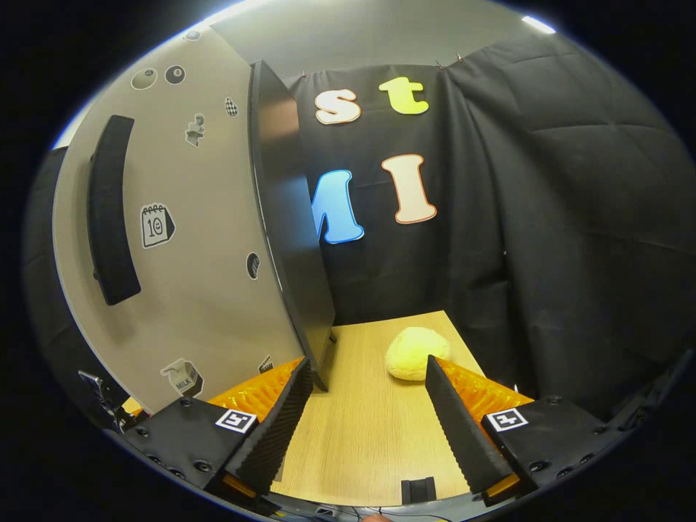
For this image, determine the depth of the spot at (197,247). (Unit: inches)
8.1 in
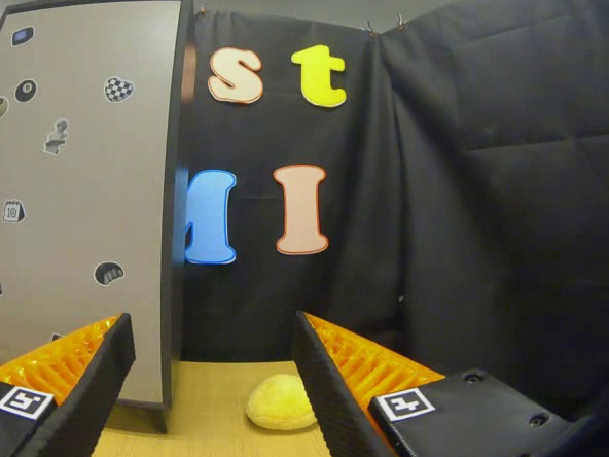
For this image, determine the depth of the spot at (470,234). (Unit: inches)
33.4 in
